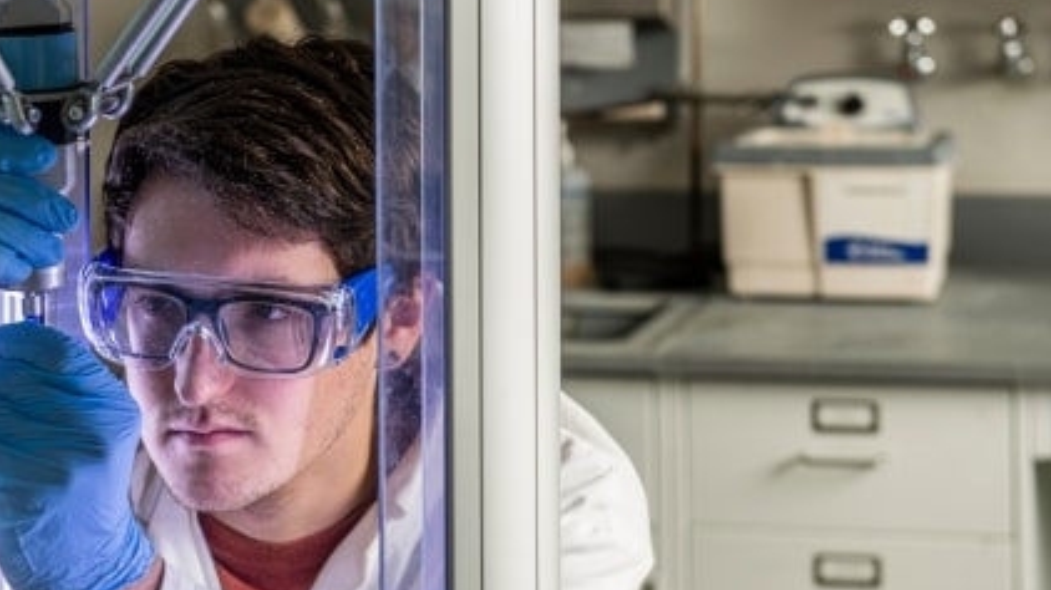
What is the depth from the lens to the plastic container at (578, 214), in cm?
355.1
